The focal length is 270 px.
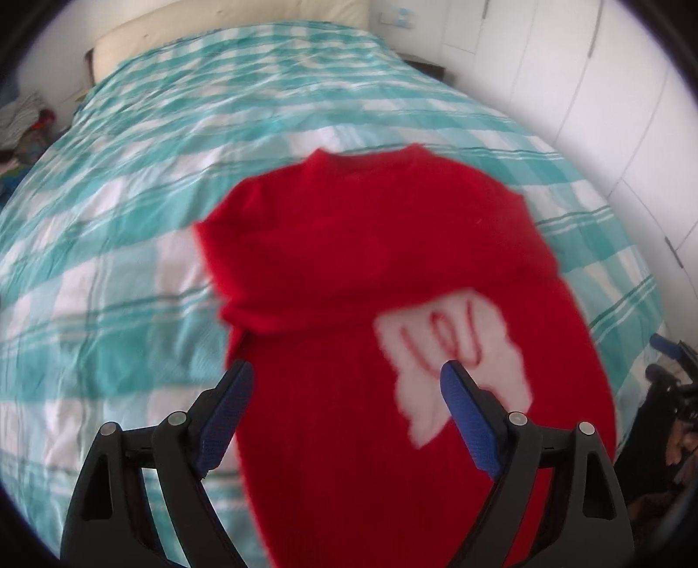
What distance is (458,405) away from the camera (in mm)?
90

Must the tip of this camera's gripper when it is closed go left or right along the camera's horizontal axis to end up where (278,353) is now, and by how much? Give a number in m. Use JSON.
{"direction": "left", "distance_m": 0.048}

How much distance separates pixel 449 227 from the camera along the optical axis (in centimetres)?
26.1

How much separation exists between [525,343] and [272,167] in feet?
1.116

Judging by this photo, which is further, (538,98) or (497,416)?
(538,98)

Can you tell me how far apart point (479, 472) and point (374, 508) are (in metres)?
0.079

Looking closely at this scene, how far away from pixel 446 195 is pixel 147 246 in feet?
1.144

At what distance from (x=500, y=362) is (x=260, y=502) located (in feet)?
0.679

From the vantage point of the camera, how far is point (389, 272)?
227 millimetres

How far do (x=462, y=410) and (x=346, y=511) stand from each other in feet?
0.368

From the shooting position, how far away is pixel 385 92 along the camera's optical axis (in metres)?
0.521

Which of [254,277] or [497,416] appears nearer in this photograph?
[497,416]

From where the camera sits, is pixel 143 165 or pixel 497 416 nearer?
pixel 497 416

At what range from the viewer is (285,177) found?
11.01 inches

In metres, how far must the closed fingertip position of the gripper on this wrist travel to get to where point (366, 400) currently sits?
0.060

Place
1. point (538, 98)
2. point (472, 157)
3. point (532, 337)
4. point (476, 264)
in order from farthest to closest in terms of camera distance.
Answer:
1. point (538, 98)
2. point (472, 157)
3. point (476, 264)
4. point (532, 337)

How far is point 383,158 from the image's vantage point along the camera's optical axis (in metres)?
0.322

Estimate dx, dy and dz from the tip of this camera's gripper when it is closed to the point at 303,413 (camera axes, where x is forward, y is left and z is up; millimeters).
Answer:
(33, 28, -48)

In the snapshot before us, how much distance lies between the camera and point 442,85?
26.09 inches

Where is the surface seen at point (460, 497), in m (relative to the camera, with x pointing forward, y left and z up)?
(0.131, -0.079, -0.144)

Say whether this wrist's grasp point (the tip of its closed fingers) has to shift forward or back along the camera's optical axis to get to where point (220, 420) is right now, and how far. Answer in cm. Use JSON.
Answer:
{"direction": "back", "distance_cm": 5.6}

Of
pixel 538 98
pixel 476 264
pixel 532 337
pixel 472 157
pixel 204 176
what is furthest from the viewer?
pixel 538 98

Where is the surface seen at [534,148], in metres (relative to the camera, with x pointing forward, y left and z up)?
(0.420, -0.414, 0.306)

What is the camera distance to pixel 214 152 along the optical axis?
0.322 meters

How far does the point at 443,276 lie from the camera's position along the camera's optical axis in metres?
0.229

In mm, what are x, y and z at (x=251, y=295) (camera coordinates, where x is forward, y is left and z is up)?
(209, 77, -6)

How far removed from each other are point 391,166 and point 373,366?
247 mm
